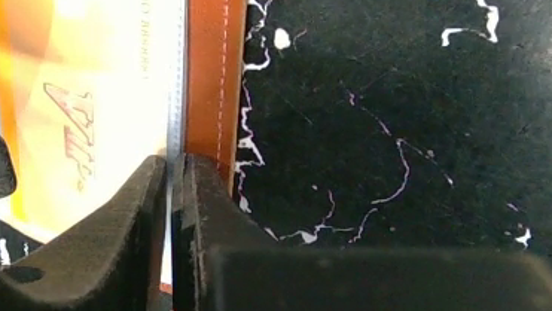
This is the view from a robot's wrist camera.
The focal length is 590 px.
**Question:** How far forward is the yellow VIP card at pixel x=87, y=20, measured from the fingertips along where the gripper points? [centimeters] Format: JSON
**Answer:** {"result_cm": 2.5}

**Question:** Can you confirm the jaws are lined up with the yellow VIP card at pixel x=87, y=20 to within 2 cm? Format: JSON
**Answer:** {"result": false}

